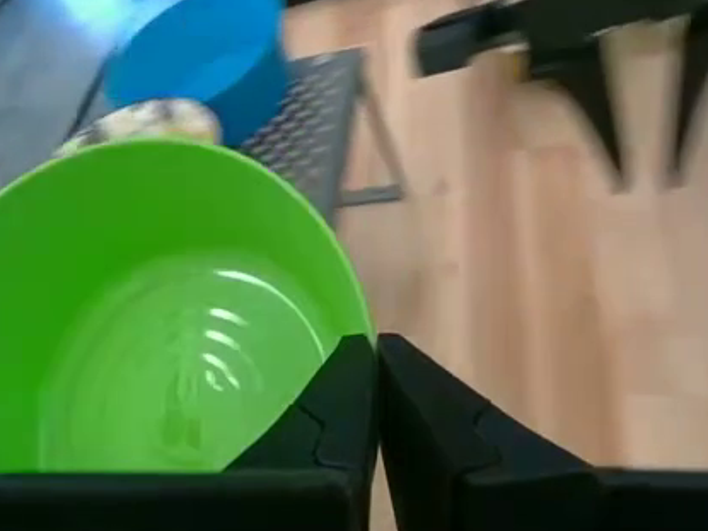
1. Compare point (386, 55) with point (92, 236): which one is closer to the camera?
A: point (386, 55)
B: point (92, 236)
B
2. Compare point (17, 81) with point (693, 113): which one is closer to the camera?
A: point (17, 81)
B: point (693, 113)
B
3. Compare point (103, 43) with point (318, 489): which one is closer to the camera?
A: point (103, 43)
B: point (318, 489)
B
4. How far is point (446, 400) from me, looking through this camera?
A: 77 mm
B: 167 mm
A
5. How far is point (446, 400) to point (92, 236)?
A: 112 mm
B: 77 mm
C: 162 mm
A
